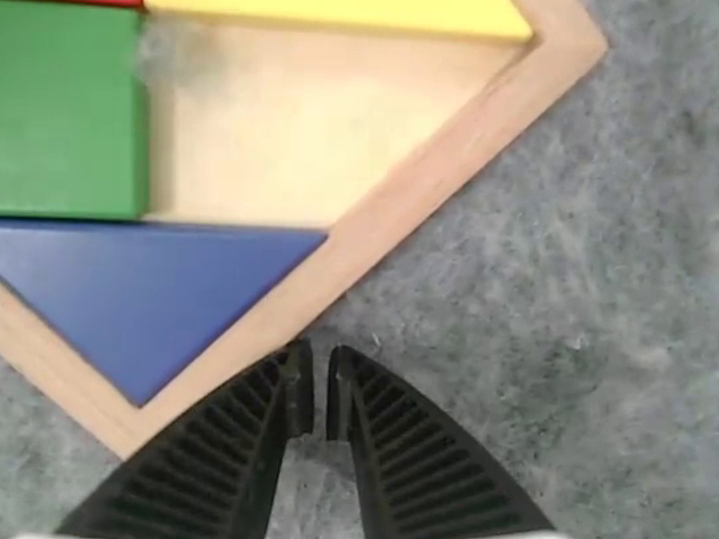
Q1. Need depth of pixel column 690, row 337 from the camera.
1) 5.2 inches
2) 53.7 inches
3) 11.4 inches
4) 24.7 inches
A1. 1) 5.2 inches

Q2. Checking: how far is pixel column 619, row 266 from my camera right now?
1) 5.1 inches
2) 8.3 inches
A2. 1) 5.1 inches

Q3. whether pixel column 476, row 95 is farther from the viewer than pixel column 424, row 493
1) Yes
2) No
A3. 1) Yes

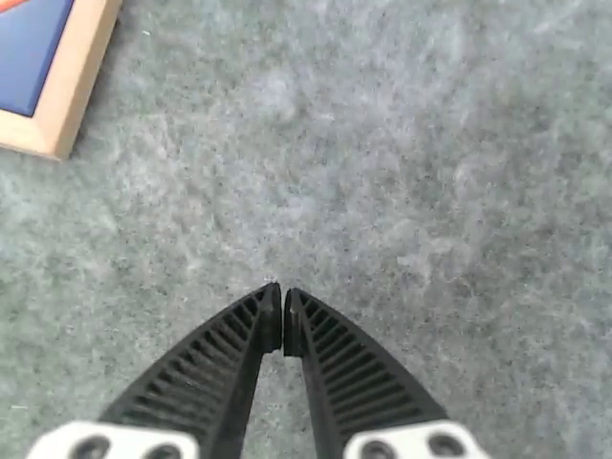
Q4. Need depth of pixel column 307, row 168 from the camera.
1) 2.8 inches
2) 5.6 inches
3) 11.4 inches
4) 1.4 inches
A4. 2) 5.6 inches

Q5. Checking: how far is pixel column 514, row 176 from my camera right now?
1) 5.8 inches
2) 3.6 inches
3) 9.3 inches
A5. 1) 5.8 inches

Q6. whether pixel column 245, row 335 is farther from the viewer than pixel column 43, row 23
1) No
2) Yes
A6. 1) No

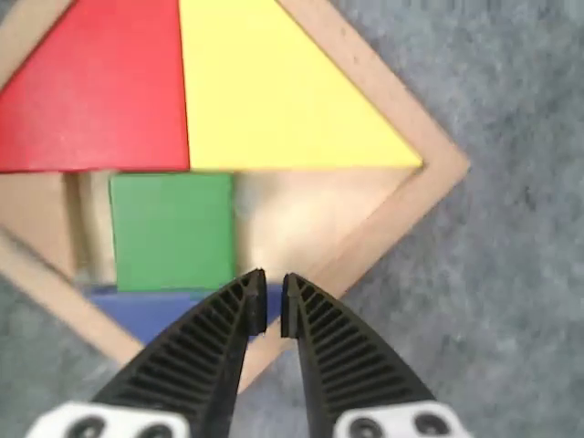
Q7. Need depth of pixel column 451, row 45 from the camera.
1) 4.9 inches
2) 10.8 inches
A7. 1) 4.9 inches

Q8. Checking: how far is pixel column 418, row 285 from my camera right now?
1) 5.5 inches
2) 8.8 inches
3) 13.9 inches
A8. 1) 5.5 inches

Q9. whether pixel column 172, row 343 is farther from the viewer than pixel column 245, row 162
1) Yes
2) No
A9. 2) No

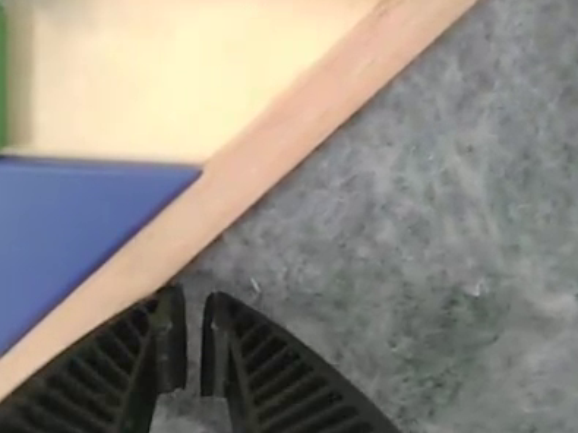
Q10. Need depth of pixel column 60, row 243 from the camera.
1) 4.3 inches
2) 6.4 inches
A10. 1) 4.3 inches

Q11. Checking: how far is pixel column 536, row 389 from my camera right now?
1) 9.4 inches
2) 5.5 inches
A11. 2) 5.5 inches

